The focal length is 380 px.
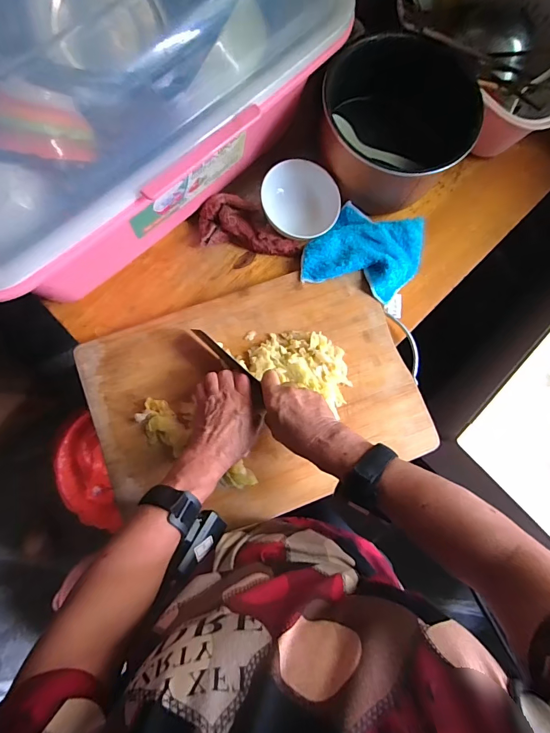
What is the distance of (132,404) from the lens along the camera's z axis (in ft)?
1.72

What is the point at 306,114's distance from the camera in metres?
0.61

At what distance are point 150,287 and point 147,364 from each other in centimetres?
12.2

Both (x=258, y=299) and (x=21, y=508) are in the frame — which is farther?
(x=21, y=508)

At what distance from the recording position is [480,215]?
0.63 m

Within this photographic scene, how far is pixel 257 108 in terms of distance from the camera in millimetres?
404

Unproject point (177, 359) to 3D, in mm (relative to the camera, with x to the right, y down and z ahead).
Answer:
(-137, -9, 537)

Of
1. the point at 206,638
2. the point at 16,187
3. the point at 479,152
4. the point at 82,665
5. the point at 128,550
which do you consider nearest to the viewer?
the point at 206,638

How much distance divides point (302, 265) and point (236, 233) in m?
0.11

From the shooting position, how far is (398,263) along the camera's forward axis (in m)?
0.57

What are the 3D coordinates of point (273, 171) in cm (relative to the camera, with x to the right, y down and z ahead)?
(-0.3, -27.6, 54.6)

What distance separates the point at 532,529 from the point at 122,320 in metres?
0.66

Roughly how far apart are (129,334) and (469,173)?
0.62 m

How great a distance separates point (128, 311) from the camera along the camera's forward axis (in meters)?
0.57

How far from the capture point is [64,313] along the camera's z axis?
549mm

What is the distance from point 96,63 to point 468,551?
2.041 feet

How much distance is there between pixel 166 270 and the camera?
579 millimetres

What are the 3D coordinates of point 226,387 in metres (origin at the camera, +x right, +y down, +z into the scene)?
(-0.060, 0.026, 0.478)

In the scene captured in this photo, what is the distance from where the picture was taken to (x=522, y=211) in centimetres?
65.1

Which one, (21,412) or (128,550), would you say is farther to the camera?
(21,412)

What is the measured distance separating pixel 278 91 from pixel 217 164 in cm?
12.1

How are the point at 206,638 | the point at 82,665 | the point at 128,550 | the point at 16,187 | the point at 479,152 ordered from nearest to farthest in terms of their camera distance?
the point at 206,638, the point at 82,665, the point at 128,550, the point at 16,187, the point at 479,152

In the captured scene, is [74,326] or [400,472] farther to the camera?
[74,326]
